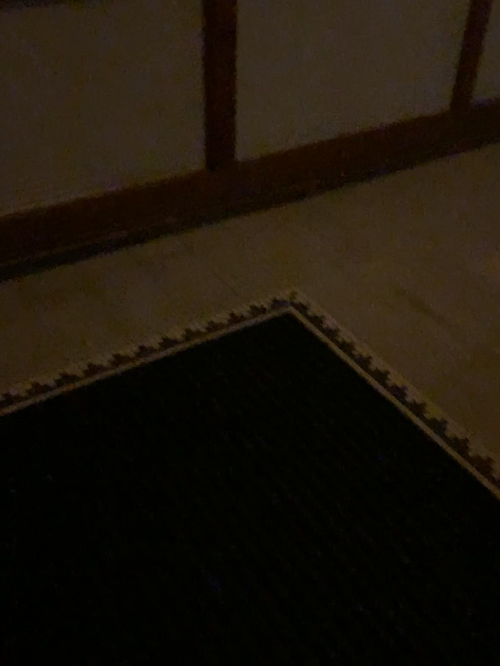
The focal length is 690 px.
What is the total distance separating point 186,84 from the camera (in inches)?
93.1

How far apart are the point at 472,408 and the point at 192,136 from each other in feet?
4.50

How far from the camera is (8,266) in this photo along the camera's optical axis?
2.35 metres

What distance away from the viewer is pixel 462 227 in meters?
2.69

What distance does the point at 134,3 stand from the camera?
2117 mm

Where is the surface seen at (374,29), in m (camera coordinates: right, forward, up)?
(0.49, 2.70, 1.20)

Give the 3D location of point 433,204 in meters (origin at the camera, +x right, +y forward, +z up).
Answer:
(0.76, 2.83, 0.53)

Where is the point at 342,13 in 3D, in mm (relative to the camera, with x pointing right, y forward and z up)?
(347, 2571, 1201)

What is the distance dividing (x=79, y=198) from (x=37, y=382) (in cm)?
75

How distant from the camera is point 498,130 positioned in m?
3.35

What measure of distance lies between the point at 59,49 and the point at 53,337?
0.87 metres

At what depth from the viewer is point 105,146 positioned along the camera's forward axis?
2331 millimetres

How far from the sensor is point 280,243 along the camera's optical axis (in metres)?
2.55

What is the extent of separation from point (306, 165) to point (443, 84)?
0.78m

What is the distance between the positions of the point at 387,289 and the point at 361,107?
3.20ft

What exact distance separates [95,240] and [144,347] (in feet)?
1.98

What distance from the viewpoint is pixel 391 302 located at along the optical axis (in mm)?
2268

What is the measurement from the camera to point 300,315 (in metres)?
2.20
